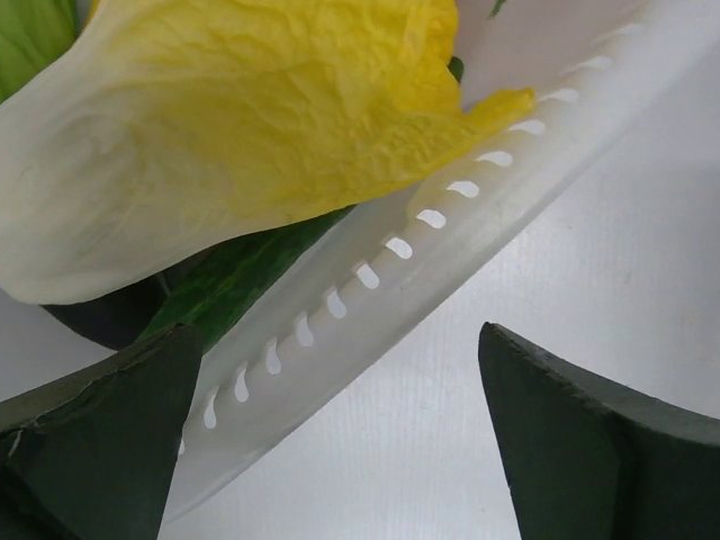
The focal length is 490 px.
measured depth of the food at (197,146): 13.6 cm
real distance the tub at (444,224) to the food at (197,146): 7.3 cm
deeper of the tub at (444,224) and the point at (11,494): the tub at (444,224)
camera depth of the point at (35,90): 13.9 cm
